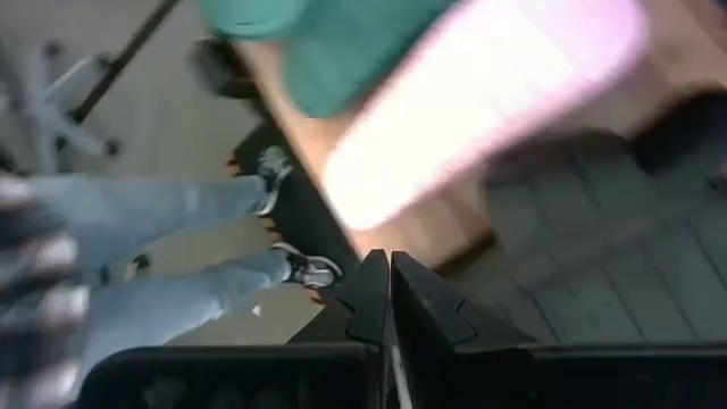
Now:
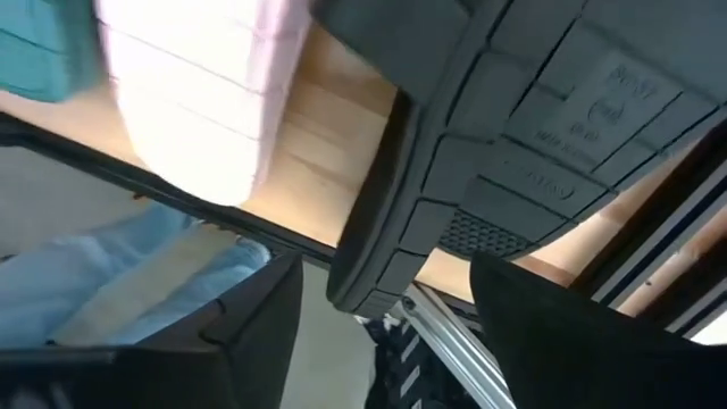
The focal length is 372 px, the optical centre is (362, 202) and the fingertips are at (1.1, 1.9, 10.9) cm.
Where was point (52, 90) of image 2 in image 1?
[317, 111]
